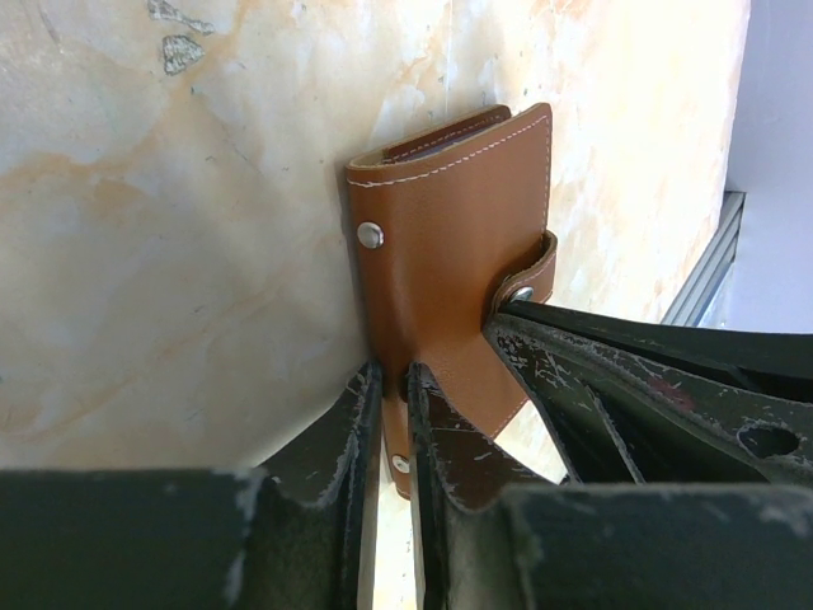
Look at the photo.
Q: What forward advance puts the fingertips level with the reddish-brown leather card holder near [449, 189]? Report lengths in inches.
A: 1.1 inches
Q: hmm, the reddish-brown leather card holder... left of my hand or right?
A: right
Q: I'd like the distance from the camera to the metal stud near [370, 234]. Report lengths in inches.
A: 5.1 inches
Q: Exercise: find the lateral displacement from the fingertips to the metal stud near [370, 234]. Report lengths in inches.
A: left by 0.2 inches
